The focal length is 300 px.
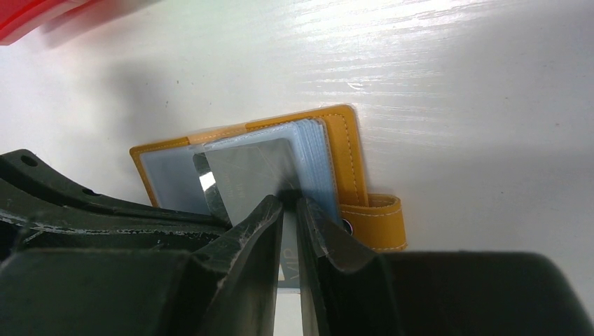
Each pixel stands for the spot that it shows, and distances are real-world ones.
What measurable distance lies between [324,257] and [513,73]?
0.09m

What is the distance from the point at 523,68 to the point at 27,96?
1.210 ft

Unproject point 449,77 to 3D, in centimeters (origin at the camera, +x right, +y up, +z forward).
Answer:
(5.7, 3.3, 11.0)

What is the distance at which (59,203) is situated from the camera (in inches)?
5.91

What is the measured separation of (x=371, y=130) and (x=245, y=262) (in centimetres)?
8.6

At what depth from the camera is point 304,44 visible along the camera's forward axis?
132mm

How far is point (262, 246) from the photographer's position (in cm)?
9.0

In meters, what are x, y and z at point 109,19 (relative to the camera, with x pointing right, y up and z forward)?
(-0.116, 0.092, 0.188)

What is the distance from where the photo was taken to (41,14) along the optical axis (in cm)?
16.3

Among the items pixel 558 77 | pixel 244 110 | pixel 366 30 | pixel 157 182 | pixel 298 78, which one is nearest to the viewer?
pixel 558 77

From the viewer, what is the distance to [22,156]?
15.8 centimetres

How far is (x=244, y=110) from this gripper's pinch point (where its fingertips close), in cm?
5.5

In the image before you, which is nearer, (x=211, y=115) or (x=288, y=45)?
(x=288, y=45)

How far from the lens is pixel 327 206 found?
0.15 meters

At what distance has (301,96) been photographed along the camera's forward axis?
0.14 meters

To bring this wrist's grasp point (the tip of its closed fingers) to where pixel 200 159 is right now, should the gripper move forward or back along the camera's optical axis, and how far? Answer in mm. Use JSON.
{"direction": "forward", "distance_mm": 27}

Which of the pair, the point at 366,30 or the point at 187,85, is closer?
the point at 366,30

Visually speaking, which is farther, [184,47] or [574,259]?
[184,47]

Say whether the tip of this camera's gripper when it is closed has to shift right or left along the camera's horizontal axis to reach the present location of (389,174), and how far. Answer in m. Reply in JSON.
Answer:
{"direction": "right", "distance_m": 0.044}

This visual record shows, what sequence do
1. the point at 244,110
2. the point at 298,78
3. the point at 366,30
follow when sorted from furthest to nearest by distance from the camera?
the point at 244,110
the point at 298,78
the point at 366,30

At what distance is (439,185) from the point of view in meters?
0.12

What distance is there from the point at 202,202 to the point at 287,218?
0.07 meters

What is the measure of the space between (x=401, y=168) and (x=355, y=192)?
0.02m

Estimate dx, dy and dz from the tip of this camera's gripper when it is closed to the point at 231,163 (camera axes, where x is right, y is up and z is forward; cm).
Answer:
(-3.2, 2.0, 1.4)

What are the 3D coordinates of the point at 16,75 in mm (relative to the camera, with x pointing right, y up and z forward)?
(-253, 83, 272)

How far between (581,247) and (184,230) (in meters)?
0.17

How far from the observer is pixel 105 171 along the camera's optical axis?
0.828 ft
